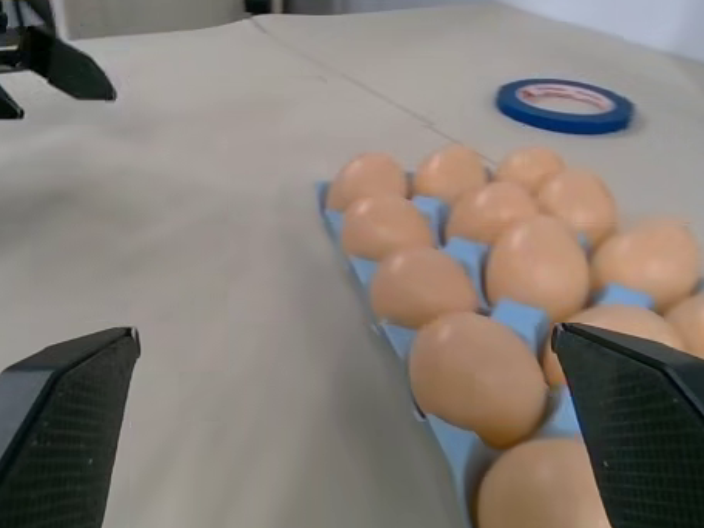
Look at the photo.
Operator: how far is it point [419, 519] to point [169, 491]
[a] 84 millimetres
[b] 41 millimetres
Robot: [a]
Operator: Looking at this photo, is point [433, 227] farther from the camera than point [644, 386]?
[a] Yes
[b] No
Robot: [a]
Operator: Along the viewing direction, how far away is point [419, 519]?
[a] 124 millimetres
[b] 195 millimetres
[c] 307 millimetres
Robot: [b]
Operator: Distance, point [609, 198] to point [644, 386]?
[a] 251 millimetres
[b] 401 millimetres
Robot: [a]
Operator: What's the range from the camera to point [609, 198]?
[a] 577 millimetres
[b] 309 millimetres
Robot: [b]
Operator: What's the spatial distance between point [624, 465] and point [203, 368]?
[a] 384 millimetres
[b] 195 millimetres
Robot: [b]
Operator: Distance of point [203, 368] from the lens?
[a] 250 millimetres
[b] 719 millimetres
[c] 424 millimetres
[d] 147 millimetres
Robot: [a]
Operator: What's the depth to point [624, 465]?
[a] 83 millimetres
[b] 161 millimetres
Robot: [a]
